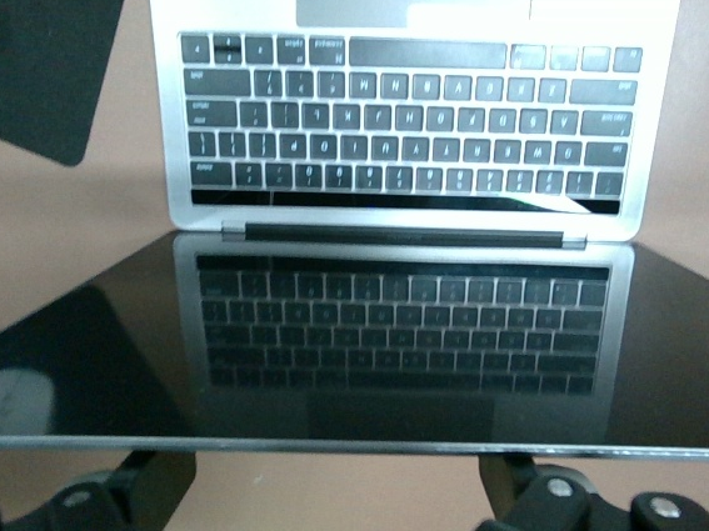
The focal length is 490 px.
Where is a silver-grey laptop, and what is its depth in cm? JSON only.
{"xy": [380, 81], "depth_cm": 28.7}
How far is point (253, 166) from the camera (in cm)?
30.2
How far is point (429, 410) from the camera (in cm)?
14.4
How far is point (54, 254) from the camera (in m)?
0.327
